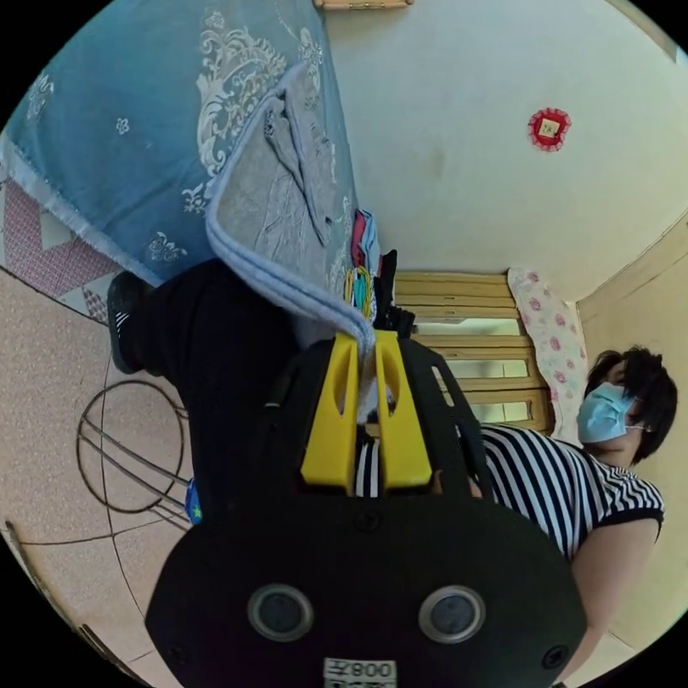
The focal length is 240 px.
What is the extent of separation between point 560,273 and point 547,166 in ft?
4.236

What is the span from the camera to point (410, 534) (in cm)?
4.4

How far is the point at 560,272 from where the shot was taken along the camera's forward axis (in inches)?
60.99

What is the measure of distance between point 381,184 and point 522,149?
0.775 metres

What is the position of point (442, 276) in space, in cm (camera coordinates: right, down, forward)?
(81.0, -56.3, 182.2)

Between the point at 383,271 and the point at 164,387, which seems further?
the point at 383,271

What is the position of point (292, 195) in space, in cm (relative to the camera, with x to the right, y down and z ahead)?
(-10.5, -28.5, 40.5)

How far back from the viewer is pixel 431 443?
68mm

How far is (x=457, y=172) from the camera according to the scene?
3.104 feet

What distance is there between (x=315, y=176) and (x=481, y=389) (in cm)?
169.7

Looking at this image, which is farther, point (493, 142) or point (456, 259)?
point (456, 259)

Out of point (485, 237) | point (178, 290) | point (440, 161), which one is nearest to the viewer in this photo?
point (178, 290)

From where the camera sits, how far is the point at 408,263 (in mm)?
1830

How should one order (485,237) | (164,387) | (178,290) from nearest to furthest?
1. (178,290)
2. (164,387)
3. (485,237)

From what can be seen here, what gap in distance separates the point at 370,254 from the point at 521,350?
1434 millimetres

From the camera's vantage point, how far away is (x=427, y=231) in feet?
4.707

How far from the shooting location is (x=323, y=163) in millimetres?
568

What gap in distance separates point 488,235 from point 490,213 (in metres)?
0.223

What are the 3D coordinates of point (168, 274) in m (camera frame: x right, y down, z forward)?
(-0.330, -0.125, 0.367)

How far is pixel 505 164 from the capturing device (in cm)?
81.5

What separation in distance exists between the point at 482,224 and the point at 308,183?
1360mm

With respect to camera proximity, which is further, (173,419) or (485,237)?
(485,237)

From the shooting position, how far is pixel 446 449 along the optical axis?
0.215 ft
